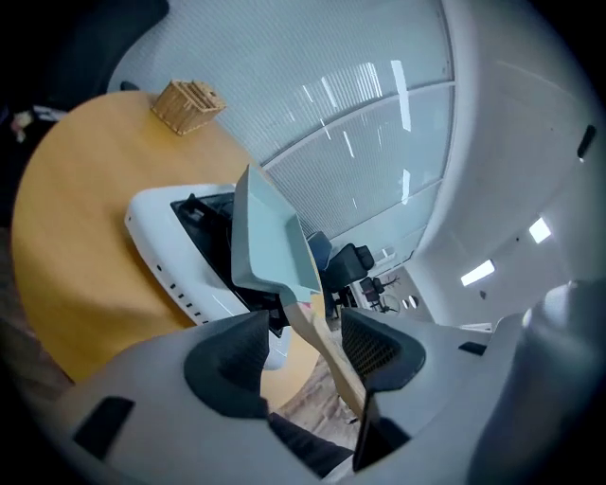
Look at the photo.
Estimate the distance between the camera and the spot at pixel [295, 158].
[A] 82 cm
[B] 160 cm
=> [A]
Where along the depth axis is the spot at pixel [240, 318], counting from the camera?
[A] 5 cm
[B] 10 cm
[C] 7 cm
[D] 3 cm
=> [C]
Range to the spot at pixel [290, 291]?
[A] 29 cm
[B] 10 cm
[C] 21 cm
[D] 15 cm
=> [D]
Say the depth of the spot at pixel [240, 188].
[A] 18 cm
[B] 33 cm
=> [A]
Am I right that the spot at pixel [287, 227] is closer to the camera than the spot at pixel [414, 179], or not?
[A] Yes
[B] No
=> [A]
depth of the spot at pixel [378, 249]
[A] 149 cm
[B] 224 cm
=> [B]
